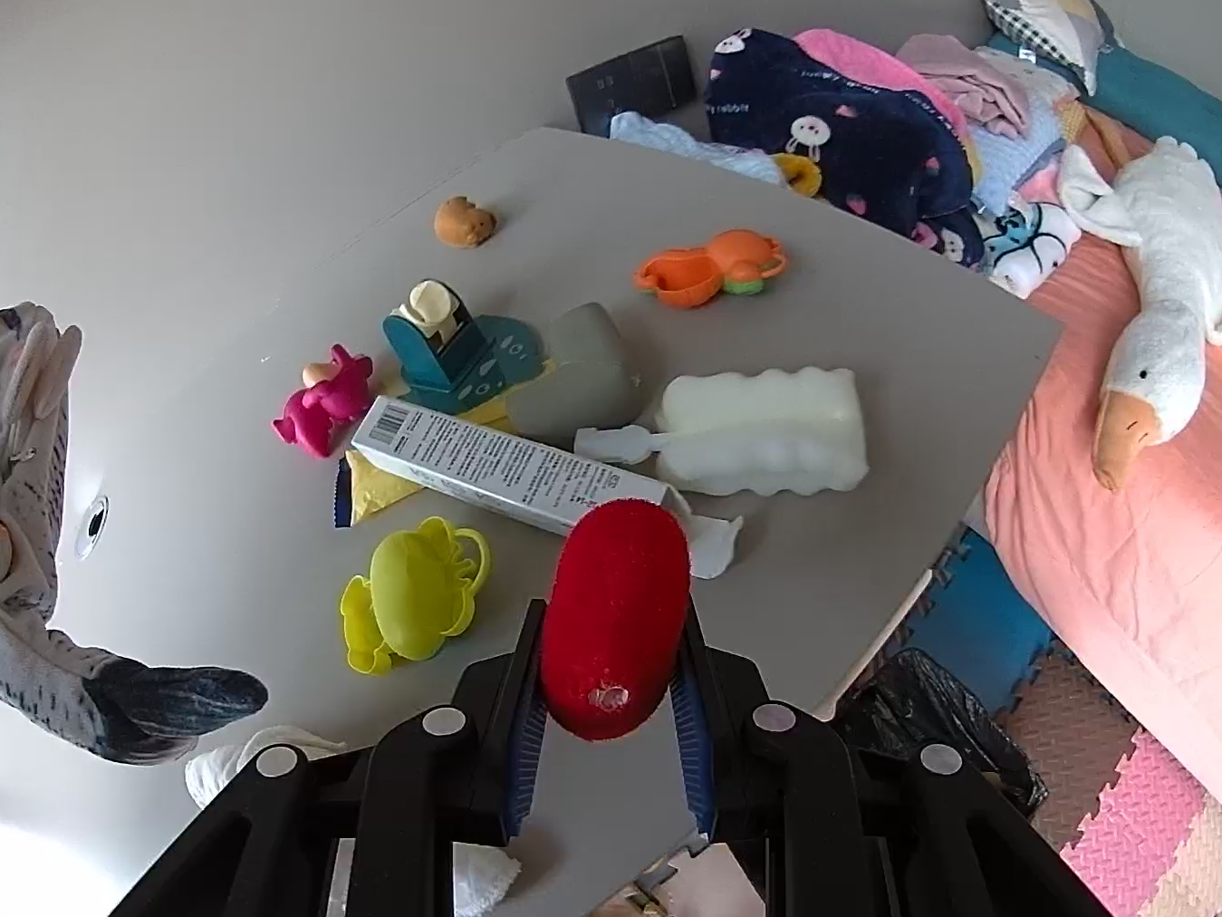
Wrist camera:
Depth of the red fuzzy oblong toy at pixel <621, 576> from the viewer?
Around 9.8 centimeters
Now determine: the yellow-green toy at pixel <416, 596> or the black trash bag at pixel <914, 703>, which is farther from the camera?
The black trash bag
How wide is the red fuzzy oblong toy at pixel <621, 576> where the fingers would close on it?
Around 2.5 centimeters
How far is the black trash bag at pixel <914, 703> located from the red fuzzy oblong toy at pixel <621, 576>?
Around 73.6 centimeters
